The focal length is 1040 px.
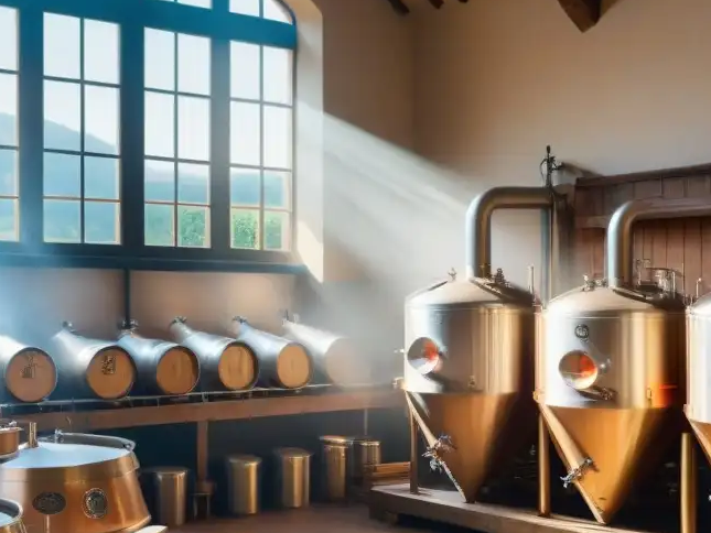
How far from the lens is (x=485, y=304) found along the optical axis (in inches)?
269

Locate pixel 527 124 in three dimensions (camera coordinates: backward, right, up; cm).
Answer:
(-915, 147, 122)

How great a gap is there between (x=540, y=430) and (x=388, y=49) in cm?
495

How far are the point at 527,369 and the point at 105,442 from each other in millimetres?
3379

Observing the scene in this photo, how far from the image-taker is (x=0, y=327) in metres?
7.98

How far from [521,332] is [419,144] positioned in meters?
3.77

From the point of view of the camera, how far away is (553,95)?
894 centimetres

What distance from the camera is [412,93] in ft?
34.3

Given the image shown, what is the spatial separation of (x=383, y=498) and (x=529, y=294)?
5.92ft

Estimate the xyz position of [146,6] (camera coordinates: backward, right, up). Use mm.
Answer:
(-9027, -1808, 2247)

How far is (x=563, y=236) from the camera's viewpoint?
28.3 ft

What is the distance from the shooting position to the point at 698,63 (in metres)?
7.89

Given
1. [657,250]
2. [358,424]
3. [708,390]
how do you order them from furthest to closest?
[358,424] > [657,250] > [708,390]

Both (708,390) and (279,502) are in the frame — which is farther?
(279,502)

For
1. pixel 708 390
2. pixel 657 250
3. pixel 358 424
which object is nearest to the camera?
pixel 708 390

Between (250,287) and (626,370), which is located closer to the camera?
(626,370)

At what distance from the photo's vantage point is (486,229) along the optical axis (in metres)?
7.52

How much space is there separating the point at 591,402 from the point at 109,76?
5.02 meters

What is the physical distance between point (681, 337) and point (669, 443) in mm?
655

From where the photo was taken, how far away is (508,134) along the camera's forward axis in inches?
367

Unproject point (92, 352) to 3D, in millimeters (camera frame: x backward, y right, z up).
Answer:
(-7302, -1868, -612)

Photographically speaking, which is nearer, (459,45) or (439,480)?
(439,480)

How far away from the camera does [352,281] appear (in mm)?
9892
